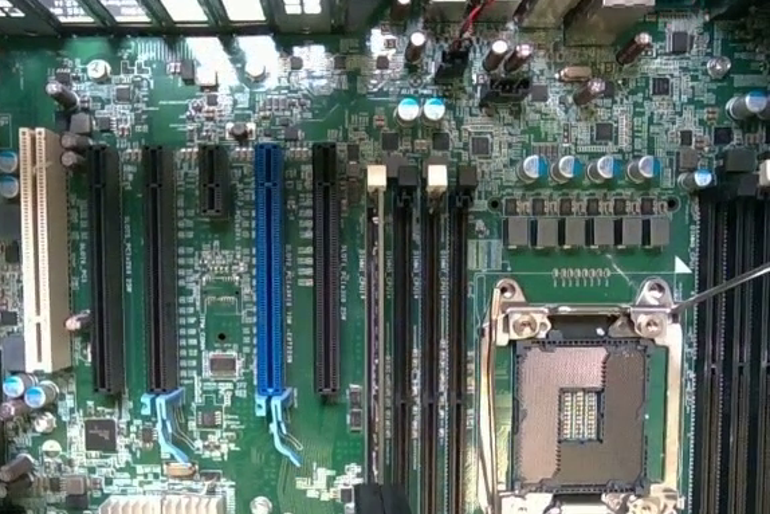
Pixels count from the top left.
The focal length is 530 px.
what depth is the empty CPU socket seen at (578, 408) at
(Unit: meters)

About 0.199m

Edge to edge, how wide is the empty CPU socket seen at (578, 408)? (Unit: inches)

About 1.9in

